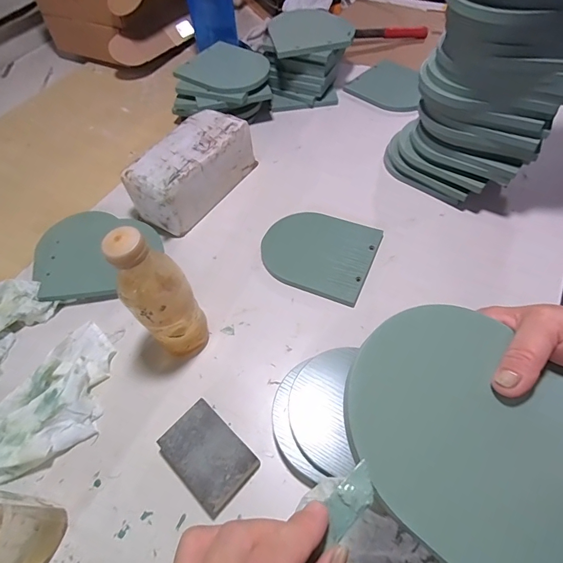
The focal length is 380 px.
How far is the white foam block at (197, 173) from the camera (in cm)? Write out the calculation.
Edge pixels: (138, 214), (248, 124)
Actual size: about 24.1 cm
Size in the image = sqrt((248 - 138)^2 + (214 - 124)^2) = 142 px
Distance from the camera = focal length * actual size / size in the image = 380 * 24.1 / 142 = 64.5 cm
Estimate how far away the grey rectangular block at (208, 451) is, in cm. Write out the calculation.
Edge pixels: (174, 422), (238, 492)
Actual size: about 10.4 cm
Size in the image = sqrt((238 - 174)^2 + (492 - 422)^2) = 95 px
Distance from the camera = focal length * actual size / size in the image = 380 * 10.4 / 95 = 41.6 cm
